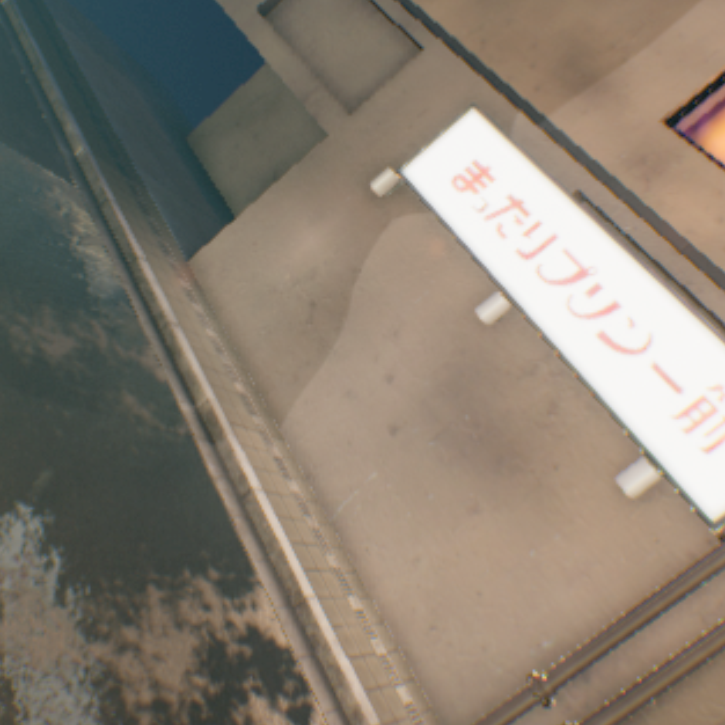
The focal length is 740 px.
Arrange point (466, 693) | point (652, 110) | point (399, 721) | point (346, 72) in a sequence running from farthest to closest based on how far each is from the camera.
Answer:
point (346, 72), point (652, 110), point (466, 693), point (399, 721)

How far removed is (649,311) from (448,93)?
185 inches

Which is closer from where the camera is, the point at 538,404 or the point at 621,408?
the point at 621,408

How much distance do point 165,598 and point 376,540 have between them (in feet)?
12.5

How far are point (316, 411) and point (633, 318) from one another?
447cm

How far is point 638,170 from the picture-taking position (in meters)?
9.65

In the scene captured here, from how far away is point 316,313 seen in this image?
1125cm

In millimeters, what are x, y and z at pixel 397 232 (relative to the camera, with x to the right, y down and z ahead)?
(501, -1997, 10980)

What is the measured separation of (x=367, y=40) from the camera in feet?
41.2

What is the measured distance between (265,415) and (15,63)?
8.16 meters

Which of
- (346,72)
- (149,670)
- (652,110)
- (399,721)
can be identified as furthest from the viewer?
(346,72)

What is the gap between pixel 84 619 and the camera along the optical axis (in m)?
5.71

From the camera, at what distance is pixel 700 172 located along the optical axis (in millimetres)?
9308

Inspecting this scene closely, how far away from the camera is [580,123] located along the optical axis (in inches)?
400

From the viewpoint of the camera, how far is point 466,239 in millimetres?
10206

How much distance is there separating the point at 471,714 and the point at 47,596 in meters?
5.41

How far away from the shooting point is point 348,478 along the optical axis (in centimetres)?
1037

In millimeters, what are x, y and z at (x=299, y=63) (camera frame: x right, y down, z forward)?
(-1143, -5429, 12718)

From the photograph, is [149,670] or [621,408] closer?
[149,670]

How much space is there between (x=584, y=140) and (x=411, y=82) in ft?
10.2

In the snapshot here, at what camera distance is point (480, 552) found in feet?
30.9

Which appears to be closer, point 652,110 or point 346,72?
point 652,110

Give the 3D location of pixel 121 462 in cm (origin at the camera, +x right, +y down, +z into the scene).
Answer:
(-240, 94, 743)
